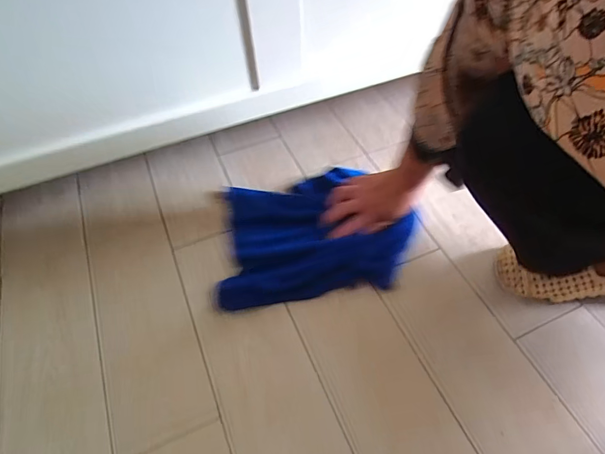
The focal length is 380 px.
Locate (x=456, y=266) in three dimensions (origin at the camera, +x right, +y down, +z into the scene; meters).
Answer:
(0.221, 0.056, 0.541)

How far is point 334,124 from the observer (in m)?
0.74

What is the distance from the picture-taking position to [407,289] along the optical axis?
0.52 meters

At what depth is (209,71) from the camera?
1.628 feet

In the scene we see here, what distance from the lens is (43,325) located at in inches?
20.02

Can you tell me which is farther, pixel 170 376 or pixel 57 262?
pixel 57 262

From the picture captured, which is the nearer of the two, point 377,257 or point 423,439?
point 423,439

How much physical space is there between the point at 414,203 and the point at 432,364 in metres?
0.23

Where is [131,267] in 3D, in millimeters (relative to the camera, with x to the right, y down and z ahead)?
(-248, 58, 562)

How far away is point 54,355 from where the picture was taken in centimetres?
48.4

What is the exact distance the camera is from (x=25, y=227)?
0.60 m

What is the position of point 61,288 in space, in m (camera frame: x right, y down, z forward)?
(-0.337, 0.086, 0.546)

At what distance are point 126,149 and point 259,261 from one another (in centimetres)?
22.9

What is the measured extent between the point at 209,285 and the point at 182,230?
105mm

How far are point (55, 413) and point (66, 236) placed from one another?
0.862 feet

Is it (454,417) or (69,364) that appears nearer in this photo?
(454,417)

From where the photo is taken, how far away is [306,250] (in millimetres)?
544

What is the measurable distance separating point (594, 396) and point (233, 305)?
44.5cm

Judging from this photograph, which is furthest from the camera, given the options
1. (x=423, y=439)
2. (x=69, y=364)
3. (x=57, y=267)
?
(x=57, y=267)

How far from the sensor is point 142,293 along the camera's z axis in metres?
0.54

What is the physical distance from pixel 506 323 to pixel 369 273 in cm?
18.6

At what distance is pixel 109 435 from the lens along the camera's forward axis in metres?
0.43

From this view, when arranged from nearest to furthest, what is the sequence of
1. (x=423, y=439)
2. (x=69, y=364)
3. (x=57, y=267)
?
(x=423, y=439) → (x=69, y=364) → (x=57, y=267)
